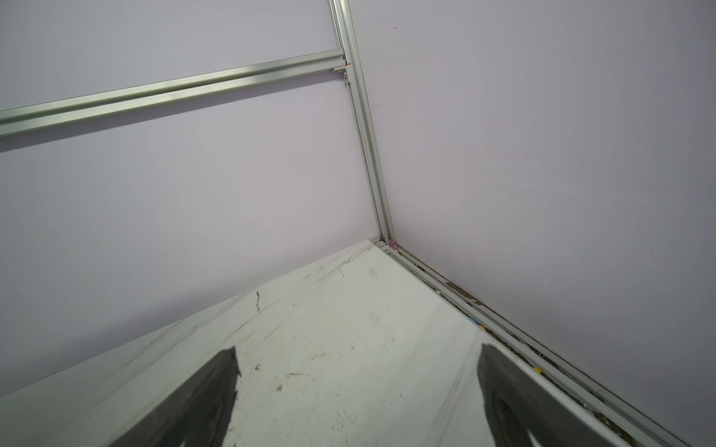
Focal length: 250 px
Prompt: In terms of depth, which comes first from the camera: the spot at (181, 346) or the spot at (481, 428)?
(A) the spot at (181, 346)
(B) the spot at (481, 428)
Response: B

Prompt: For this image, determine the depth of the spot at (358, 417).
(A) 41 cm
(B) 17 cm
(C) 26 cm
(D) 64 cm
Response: C

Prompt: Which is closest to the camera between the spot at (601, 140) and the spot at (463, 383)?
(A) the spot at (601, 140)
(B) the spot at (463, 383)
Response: A

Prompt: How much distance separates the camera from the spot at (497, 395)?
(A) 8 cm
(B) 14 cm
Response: A

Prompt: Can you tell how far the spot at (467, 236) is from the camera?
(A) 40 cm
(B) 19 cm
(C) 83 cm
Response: A

